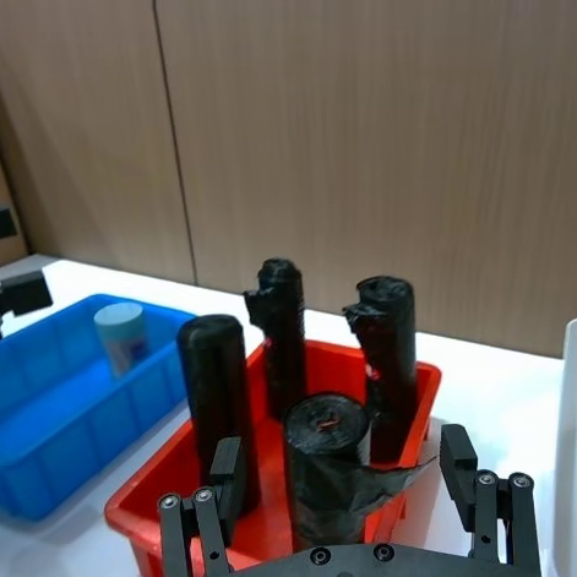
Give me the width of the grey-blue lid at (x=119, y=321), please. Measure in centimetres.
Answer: Around 4.9 cm across.
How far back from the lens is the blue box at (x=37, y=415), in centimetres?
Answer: Depth: 49.1 cm.
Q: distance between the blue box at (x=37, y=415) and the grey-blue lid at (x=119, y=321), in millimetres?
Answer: Roughly 127 mm in a straight line.
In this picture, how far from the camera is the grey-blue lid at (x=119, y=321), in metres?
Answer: It's roughly 0.497 m from the lens.
